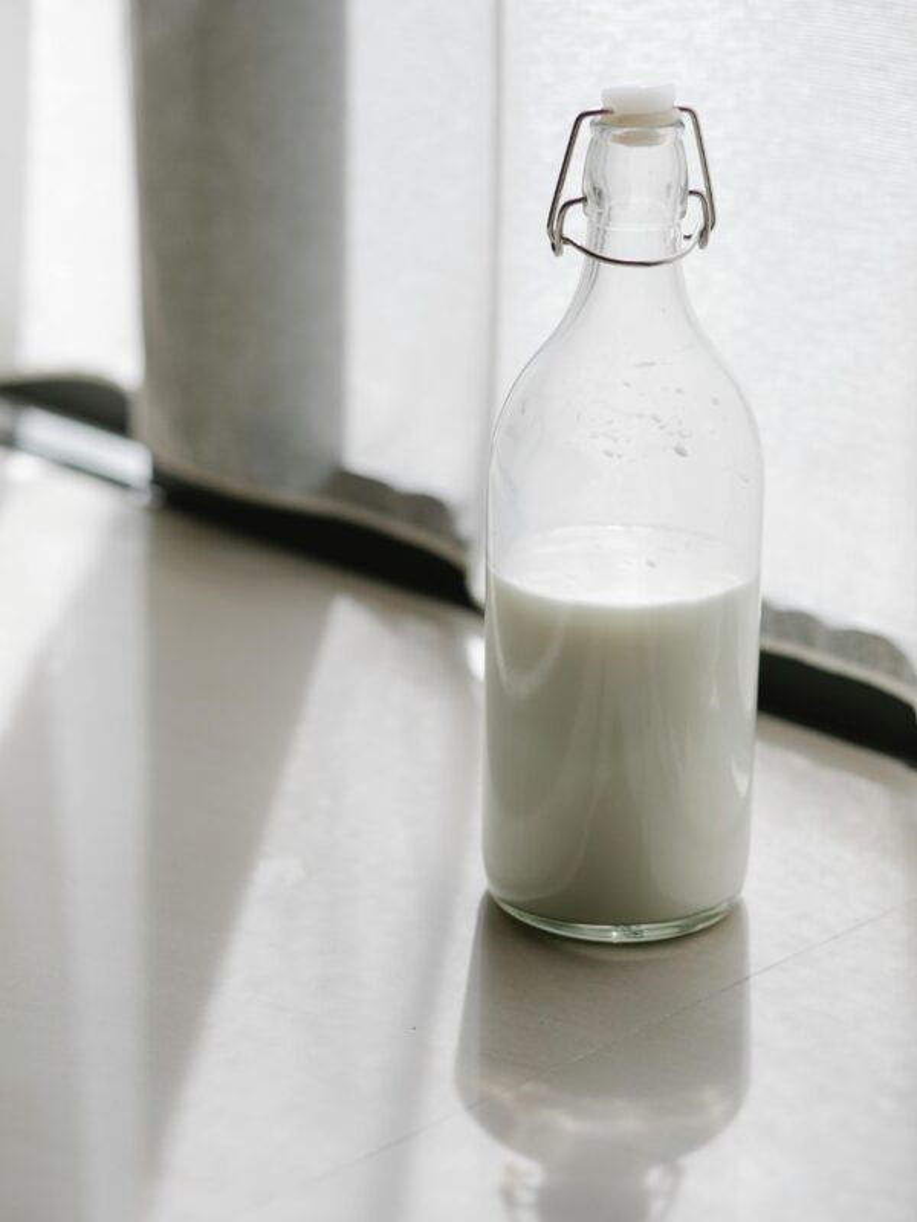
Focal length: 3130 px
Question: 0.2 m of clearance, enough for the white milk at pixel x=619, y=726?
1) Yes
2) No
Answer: 1)

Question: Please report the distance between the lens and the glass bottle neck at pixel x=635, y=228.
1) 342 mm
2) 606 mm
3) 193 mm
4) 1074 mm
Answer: 4)

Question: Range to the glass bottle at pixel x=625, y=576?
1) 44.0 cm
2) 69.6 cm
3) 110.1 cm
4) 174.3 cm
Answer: 3)

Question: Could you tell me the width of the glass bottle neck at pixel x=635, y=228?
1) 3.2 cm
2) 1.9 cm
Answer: 1)

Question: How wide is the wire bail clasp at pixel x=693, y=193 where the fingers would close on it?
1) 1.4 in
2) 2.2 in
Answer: 2)

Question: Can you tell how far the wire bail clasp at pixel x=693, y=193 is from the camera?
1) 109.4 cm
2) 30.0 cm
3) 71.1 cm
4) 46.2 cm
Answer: 1)

